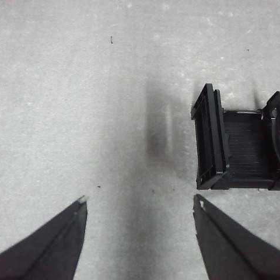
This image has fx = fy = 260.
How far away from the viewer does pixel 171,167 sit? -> It's about 37.4 centimetres away.
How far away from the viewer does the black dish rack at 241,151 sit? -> It's about 38.6 centimetres away.
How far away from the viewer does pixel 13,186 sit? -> It's about 35.3 centimetres away.
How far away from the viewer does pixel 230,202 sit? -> It's about 35.9 centimetres away.
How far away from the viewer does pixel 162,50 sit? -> It's about 45.5 centimetres away.
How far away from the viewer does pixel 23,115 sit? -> It's about 39.4 centimetres away.
